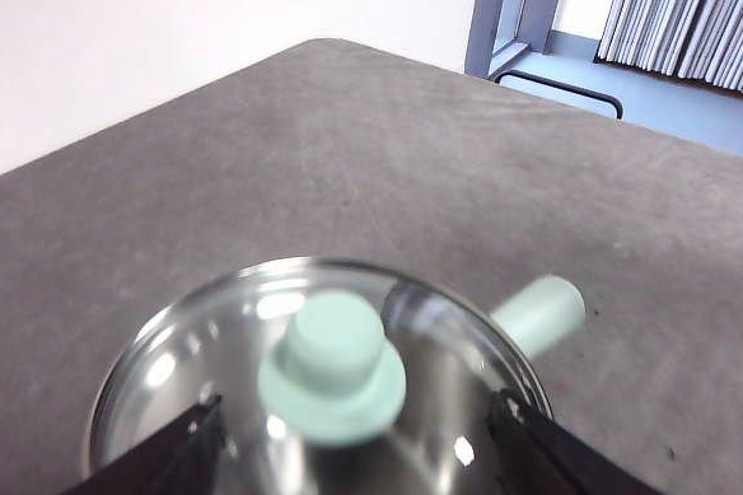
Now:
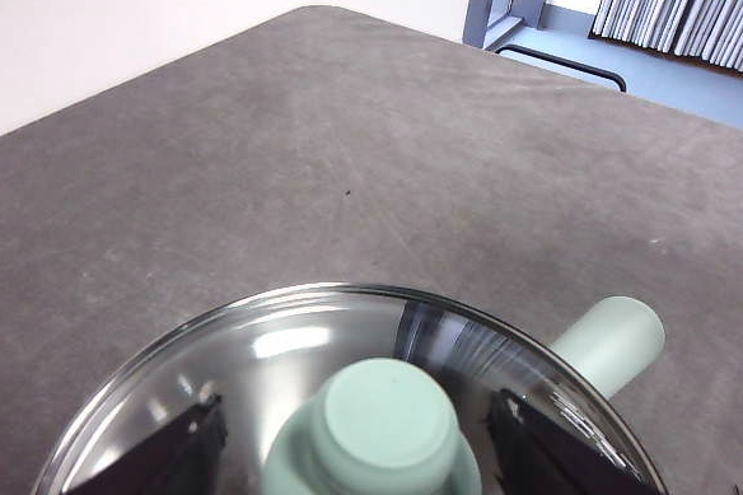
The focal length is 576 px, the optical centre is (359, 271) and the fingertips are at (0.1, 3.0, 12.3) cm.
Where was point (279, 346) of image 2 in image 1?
[274, 306]
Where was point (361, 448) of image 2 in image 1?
[318, 341]
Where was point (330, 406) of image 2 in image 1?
[299, 318]
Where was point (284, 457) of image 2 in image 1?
[272, 363]
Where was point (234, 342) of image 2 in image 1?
[235, 306]
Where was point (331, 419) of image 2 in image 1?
[299, 325]
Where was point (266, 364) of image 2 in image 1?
[264, 319]
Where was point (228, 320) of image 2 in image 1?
[230, 287]
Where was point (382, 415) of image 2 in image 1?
[332, 323]
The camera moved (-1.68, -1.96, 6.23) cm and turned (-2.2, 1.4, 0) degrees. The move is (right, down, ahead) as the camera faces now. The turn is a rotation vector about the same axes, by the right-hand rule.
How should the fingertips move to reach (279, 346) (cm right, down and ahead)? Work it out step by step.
Same point in image 1: (274, 306)
Lens distortion: small
With the camera's turn undone = (274, 306) rotated by (2.2, -1.4, 0) degrees = (260, 284)
Shift in y = 284 - 346 = -62 px
Pixels from centre = 284 - 271 = 13 px
Depth = (focal length · move down - pixels from centre · move ahead) / shift = (576 · (-1.96) - 13 · 6.23) / (-62) = (-1128.96 - 80.99) / (-62) = -1209.95 / (-62) = 19.5 cm
Right of the camera = (x - centre x) · depth / focal length = (279 - 359) · 19.5 / 576 = -2.7 cm
Down from the camera = (y - centre y) · depth / focal length = (346 - 271) · 19.5 / 576 = 2.5 cm
Offset = (right, down, depth) - fingertips = (-2.7, 2.5, 19.5) - (0.1, 3.0, 12.3) = (-2.8, -0.5, 7.2) cm
Would the fingertips close on that exact spot? no
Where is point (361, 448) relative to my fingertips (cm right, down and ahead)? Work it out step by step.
Same point in image 1: (318, 341)
Lens distortion: small
With the camera's turn undone = (318, 341) rotated by (2.2, -1.4, 0) degrees = (304, 319)
Shift in y = 319 - 448 = -129 px
Pixels from centre = 319 - 271 = 48 px
Depth = (focal length · move down - pixels from centre · move ahead) / shift = (576 · (-1.96) - 48 · 6.23) / (-129) = (-1128.96 - 299.04) / (-129) = -1428 / (-129) = 11.1 cm
Right of the camera = (x - centre x) · depth / focal length = (361 - 359) · 11.1 / 576 = 0.0 cm
Down from the camera = (y - centre y) · depth / focal length = (448 - 271) · 11.1 / 576 = 3.4 cm
Offset = (right, down, depth) - fingertips = (0.0, 3.4, 11.1) - (0.1, 3.0, 12.3) = (-0.1, 0.4, -1.2) cm
Would the fingertips close on that exact spot? yes
